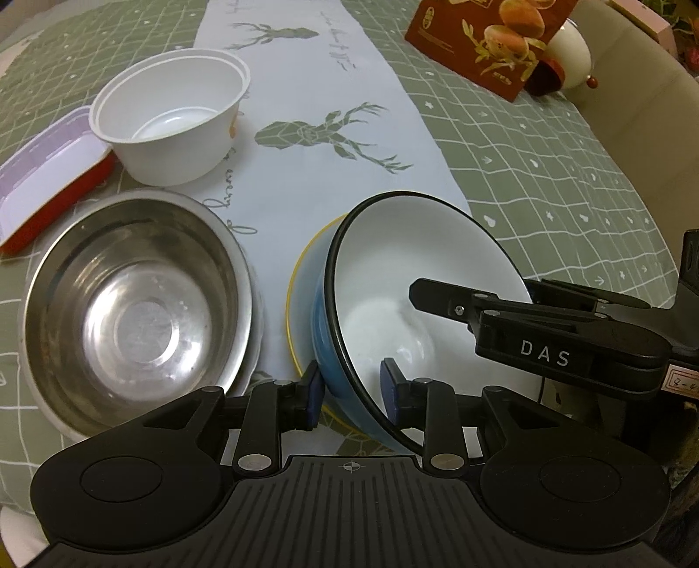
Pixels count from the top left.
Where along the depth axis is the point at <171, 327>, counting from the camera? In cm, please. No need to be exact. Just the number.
21
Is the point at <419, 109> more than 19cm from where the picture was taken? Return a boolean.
True
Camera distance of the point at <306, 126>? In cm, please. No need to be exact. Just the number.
31
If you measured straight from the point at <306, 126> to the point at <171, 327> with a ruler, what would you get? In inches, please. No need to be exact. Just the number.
9
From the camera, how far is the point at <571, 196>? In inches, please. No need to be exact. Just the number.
15
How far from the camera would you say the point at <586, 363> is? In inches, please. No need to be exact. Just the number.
4
